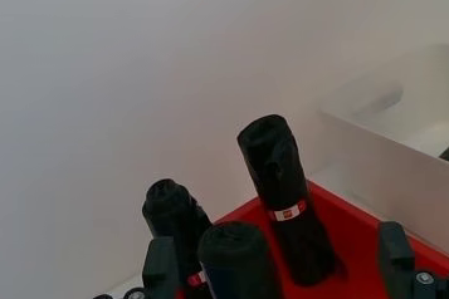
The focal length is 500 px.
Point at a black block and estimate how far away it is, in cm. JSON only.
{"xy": [243, 284], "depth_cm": 27.4}
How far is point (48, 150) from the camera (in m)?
0.470
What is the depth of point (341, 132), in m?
0.502
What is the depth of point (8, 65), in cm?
44.1
